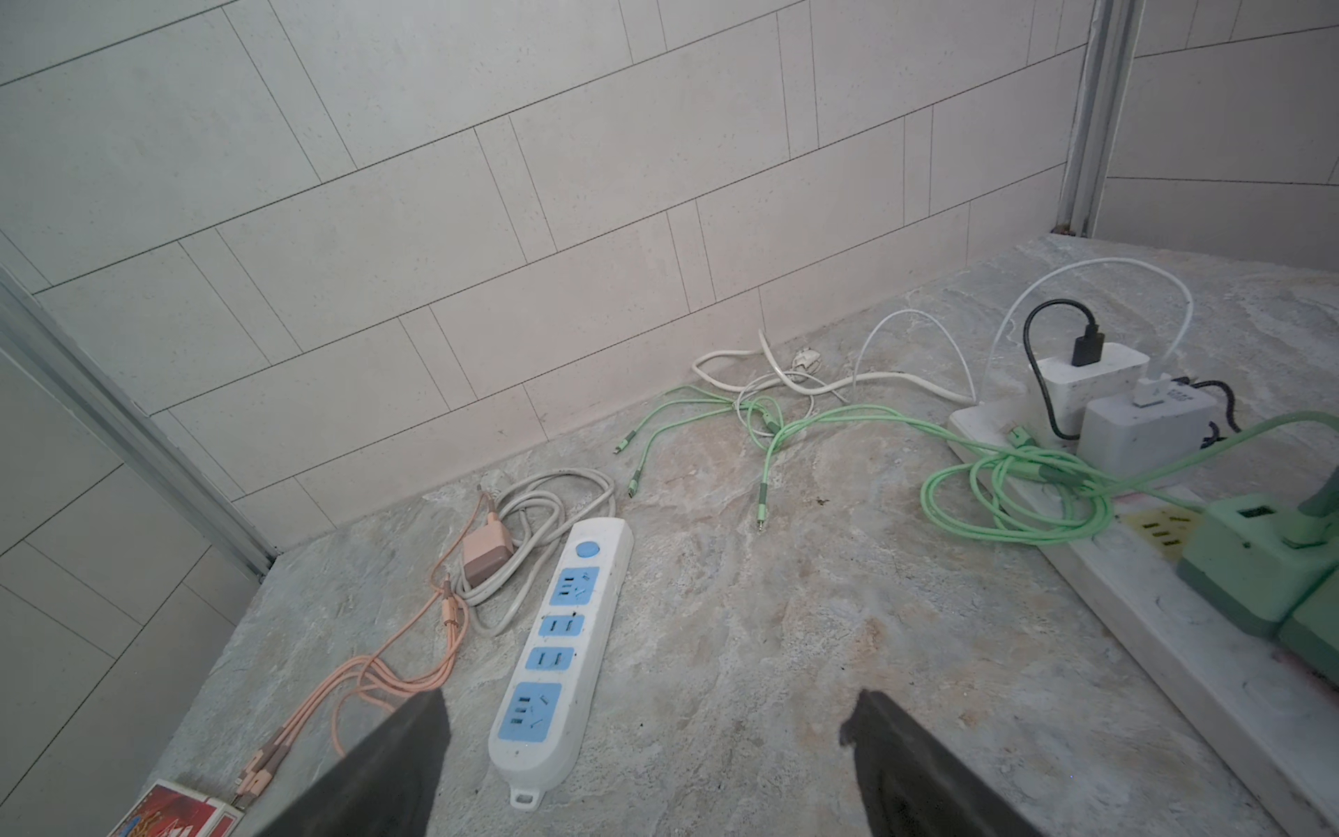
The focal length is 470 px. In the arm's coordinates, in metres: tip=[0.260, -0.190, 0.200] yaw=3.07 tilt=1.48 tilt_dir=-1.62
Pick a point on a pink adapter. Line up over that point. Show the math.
Pink adapter: at (486, 554)
Spot straight below the gripper: below the image
Offset right in the image ≈ -0.198 m
Offset up in the image ≈ 0.247 m
Image right, in the arm's axes = (cos(yaw), sin(yaw)) = (cos(3.07), sin(3.07)) = (-0.997, 0.072)
Image up, in the arm's axes = (-sin(yaw), cos(yaw)) = (-0.072, -0.997)
Move = offset right × image right + offset up × image up = -0.198 × (-0.997, 0.072) + 0.247 × (-0.072, -0.997) = (0.180, -0.261) m
New position = tip + move = (0.260, -0.190) + (0.180, -0.261) = (0.440, -0.451) m
Distance to move = √(0.180² + (-0.261)²) = 0.317 m
Lined up before moving (within 0.02 m)? 0.317 ≥ 0.02, so no
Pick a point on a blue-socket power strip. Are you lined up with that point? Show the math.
Blue-socket power strip: at (556, 652)
Spot straight below the gripper: below the image
Offset right in the image ≈ -0.112 m
Offset up in the image ≈ 0.139 m
Image right, in the arm's axes = (cos(yaw), sin(yaw)) = (cos(3.07), sin(3.07)) = (-0.997, 0.072)
Image up, in the arm's axes = (-sin(yaw), cos(yaw)) = (-0.072, -0.997)
Move = offset right × image right + offset up × image up = -0.112 × (-0.997, 0.072) + 0.139 × (-0.072, -0.997) = (0.102, -0.147) m
New position = tip + move = (0.260, -0.190) + (0.102, -0.147) = (0.362, -0.337) m
Distance to move = √(0.102² + (-0.147)²) = 0.179 m
Lined up (within 0.02 m)? 0.179 ≥ 0.02, so no
